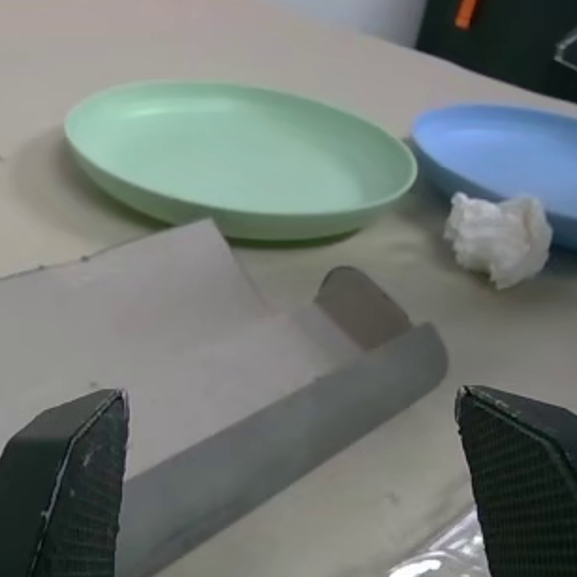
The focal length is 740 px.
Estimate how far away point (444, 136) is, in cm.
48.3
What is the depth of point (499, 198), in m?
0.381
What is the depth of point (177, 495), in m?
0.187
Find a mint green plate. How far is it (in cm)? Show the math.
Location: (280, 168)
Edge pixels: (67, 136), (410, 185)
Size in pixels = √((410 − 67)² + (185 − 136)²) = 346 px
Actual size ≈ 17.9 cm
Distance = focal length × actual size ÷ size in pixels = 740 × 17.9 ÷ 346 = 38.3 cm
